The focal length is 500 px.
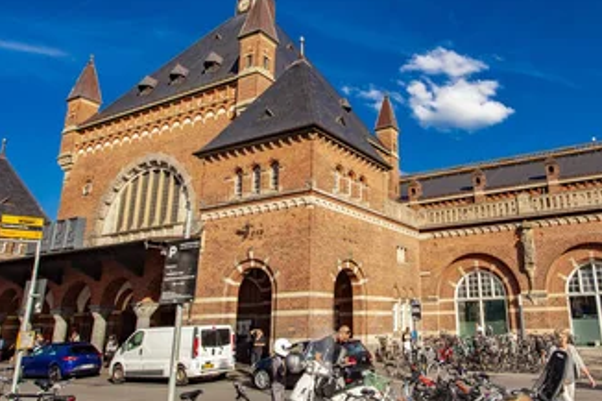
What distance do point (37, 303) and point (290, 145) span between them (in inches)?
421

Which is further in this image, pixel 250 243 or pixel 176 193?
pixel 176 193

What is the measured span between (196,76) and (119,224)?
363 inches

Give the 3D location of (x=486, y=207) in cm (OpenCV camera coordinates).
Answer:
(864, 36, 2211)

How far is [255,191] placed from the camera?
20376 mm

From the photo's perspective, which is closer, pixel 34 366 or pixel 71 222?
pixel 34 366

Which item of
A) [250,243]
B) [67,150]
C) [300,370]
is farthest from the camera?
[67,150]

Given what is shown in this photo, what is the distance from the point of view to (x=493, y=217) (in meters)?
21.6

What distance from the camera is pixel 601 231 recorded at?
61.2 feet

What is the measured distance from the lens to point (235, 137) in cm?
2148

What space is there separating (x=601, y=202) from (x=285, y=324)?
1341 cm

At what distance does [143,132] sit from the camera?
29675mm

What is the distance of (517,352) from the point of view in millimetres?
16453

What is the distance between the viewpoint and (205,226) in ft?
70.4

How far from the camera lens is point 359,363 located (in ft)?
41.5

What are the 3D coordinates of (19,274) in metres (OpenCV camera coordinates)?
(-14.58, 3.81, 29.98)

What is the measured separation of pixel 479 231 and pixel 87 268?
63.7ft

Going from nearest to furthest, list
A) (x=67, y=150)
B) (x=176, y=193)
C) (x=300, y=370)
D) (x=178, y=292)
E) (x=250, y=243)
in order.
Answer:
(x=178, y=292) → (x=300, y=370) → (x=250, y=243) → (x=176, y=193) → (x=67, y=150)

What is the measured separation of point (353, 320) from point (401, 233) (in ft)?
17.3

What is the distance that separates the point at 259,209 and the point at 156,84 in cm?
1587

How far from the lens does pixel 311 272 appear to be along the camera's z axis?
17.5 meters

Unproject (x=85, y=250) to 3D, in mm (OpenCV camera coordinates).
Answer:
(-9256, 2129, 24405)

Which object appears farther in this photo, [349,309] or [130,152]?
[130,152]
